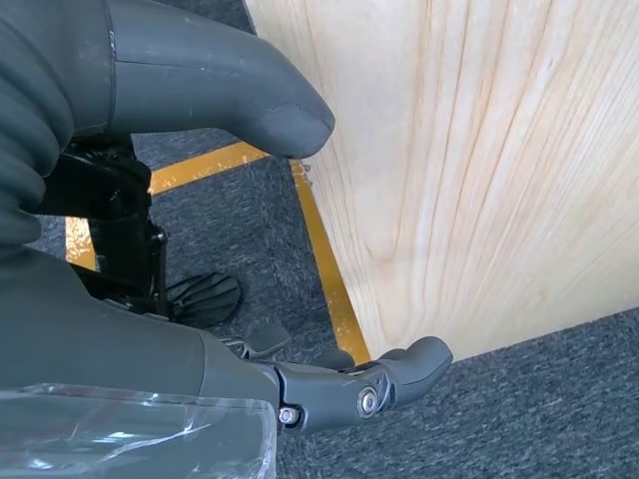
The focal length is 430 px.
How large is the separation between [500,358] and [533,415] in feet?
0.286

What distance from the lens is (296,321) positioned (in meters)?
0.705

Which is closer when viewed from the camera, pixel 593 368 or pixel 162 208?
pixel 593 368

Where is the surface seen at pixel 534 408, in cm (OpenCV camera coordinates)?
(30.8, 24.2, 59.6)

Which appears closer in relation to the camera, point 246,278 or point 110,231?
point 110,231

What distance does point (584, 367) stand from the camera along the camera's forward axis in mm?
607

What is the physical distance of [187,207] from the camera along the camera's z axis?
2.735 ft

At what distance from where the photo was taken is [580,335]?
62.7cm

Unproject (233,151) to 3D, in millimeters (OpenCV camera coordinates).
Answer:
(-173, -178, 872)

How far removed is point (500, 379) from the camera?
2.032 ft

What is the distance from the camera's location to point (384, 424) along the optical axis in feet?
2.032

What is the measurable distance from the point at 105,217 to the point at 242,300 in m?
0.344

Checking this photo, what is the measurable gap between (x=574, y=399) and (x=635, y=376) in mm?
94

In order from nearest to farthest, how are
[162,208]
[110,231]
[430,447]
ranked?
[110,231] → [430,447] → [162,208]

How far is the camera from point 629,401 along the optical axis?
22.84 inches

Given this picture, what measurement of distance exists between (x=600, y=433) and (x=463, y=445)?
187 mm

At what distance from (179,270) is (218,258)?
7.3cm

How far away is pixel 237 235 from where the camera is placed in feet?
2.592

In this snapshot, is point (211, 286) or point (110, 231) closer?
point (110, 231)

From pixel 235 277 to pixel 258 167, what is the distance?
0.756ft

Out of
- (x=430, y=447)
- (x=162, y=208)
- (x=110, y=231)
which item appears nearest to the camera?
(x=110, y=231)

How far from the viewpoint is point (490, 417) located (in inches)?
23.66

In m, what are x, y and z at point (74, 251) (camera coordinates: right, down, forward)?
(-0.461, 0.024, 0.821)
